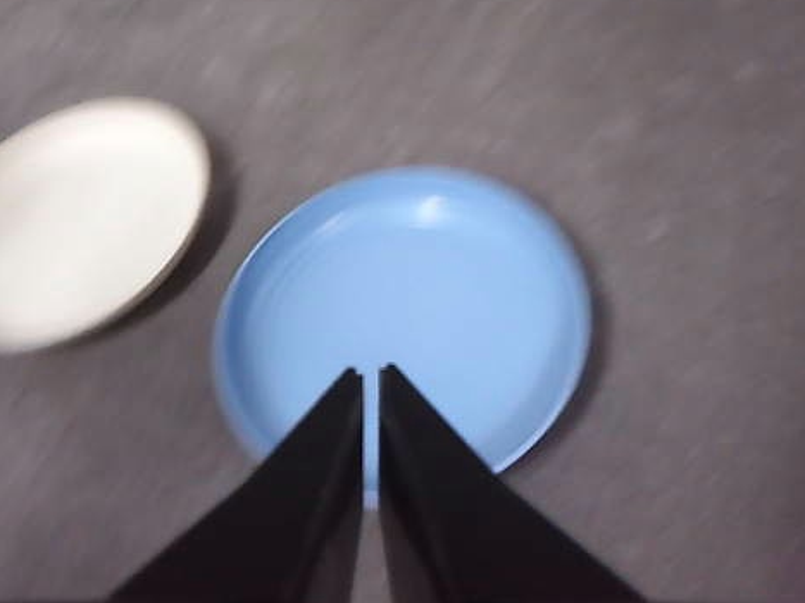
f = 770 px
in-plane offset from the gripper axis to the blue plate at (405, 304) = 2.2 centimeters right / 13.9 centimeters down
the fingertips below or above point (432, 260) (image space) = below
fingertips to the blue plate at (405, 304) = 31.9 centimeters
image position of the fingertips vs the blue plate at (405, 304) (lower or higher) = lower
